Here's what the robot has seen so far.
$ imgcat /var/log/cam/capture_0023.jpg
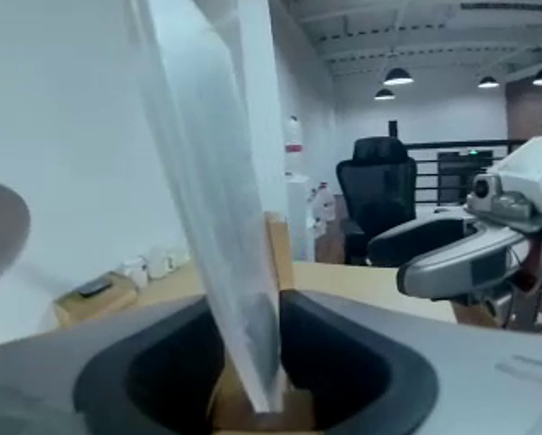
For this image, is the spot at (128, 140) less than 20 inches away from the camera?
no
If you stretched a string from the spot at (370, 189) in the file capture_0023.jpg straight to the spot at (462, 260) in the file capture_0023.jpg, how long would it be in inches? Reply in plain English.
I get 57.2 inches.
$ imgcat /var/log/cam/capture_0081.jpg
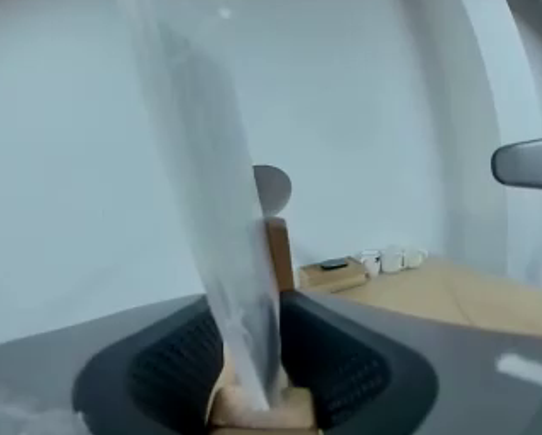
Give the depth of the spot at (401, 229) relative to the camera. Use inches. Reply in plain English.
The spot at (401, 229) sits about 43.6 inches away.
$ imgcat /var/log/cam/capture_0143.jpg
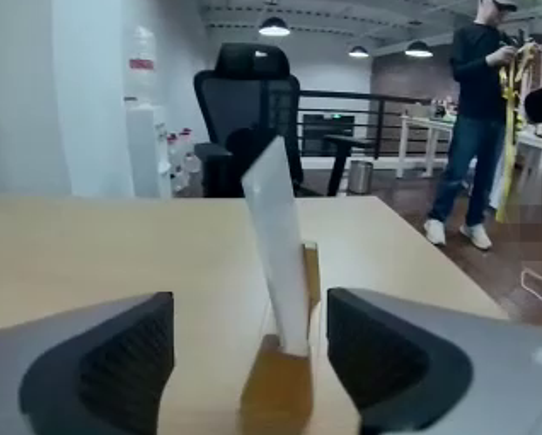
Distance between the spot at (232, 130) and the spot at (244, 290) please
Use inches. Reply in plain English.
Best guess: 36.2 inches.
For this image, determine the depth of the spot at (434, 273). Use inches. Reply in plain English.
That's 10.8 inches.
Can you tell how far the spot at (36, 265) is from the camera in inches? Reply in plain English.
Depth: 8.9 inches.
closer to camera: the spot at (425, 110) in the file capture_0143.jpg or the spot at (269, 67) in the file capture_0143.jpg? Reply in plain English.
It's the spot at (269, 67) in the file capture_0143.jpg.
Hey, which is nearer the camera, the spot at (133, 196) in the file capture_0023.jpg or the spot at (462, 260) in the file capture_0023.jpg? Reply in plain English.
The spot at (462, 260) in the file capture_0023.jpg, I think.
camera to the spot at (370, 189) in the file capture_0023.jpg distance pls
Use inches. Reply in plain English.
Its depth is about 59.7 inches.
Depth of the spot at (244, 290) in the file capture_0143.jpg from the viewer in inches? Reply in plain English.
Close to 9.7 inches.
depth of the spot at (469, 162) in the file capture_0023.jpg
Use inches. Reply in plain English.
Its depth is about 187.2 inches.
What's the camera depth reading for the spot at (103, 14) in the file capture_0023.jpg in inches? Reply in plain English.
Somewhere near 22.5 inches.
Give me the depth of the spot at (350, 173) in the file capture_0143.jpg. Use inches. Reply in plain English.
Somewhere near 99.2 inches.
